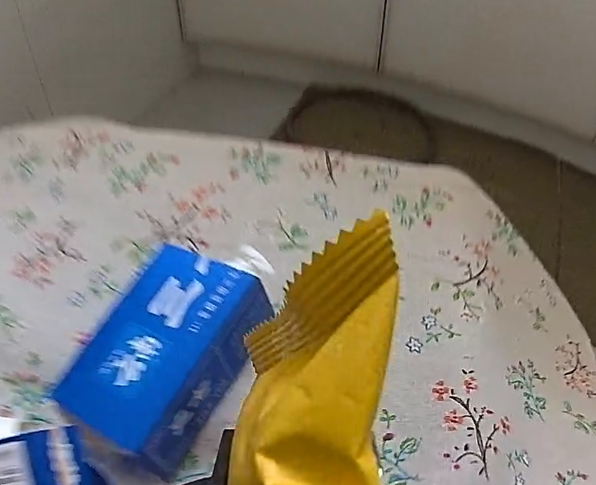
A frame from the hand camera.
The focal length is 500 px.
The estimated distance from the surface at <487, 253> to the surface at <276, 17> is 66.5 cm.
The picture puts the surface at <303, 314> at a depth of 8.3 cm.
Measured from the camera, the surface at <487, 253> is 33.1 cm away.
The estimated depth of the surface at <575, 50> from the camera is 63.9 cm.
In this image, the depth of the surface at <276, 17> is roughly 82.6 cm.
The surface at <330, 112> appears at a camera distance of 87.4 cm.
From the viewpoint of this photo, the surface at <149, 12> is 80.5 cm away.
The camera depth at the surface at <84, 306> is 27.5 cm.
